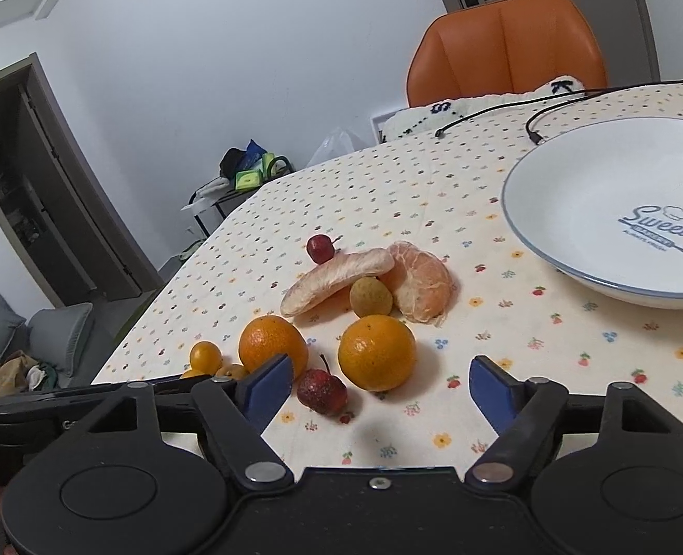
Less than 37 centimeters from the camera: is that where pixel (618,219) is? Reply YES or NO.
YES
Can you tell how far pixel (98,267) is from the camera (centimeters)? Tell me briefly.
The z-distance from the camera to pixel (98,267) is 273.3 centimeters.
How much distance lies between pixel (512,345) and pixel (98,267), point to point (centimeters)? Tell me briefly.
The actual distance between pixel (512,345) and pixel (98,267) is close to 329.7 centimeters.
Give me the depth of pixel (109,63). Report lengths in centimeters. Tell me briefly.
From the lens, pixel (109,63) is about 182.6 centimeters away.
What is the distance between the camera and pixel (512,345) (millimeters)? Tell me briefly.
Pixel (512,345) has a depth from the camera of 174 millimeters.
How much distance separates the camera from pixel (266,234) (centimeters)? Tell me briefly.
The camera is separated from pixel (266,234) by 43.7 centimeters.
